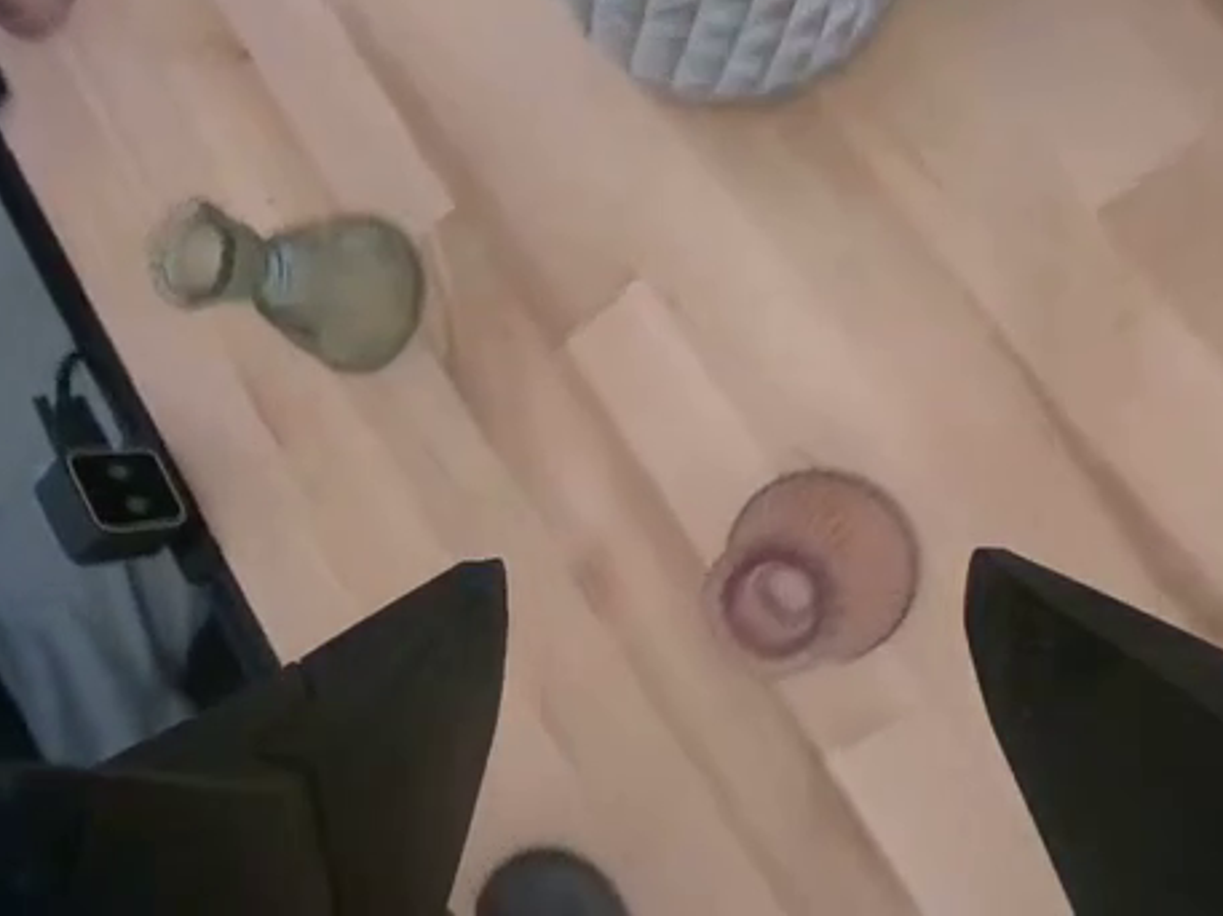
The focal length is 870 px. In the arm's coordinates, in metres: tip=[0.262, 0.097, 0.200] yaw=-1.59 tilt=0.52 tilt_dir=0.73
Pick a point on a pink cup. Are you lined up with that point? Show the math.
Pink cup: pixel (809, 569)
Going straight down, the gripper lands at: (912, 505)
Error right in the picture ≈ -0.020 m
Error up in the picture ≈ -0.014 m
Picture right, in the arm's axes = (cos(yaw), sin(yaw)) = (cos(-1.59), sin(-1.59)) = (-0.019, -1.000)
Picture up, in the arm's axes = (-sin(yaw), cos(yaw)) = (1.000, -0.019)
Move = error right × picture right + error up × picture up = -0.020 × (-0.019, -1.000) + (-0.014) × (1.000, -0.019) = (-0.014, 0.020) m
Target = tip + move = (0.262, 0.097) + (-0.014, 0.020) = (0.248, 0.117) m
Length of the move = √((-0.014)² + 0.020²) = 0.024 m
Lined up (within 0.02 m)? 0.024 ≥ 0.02, so no
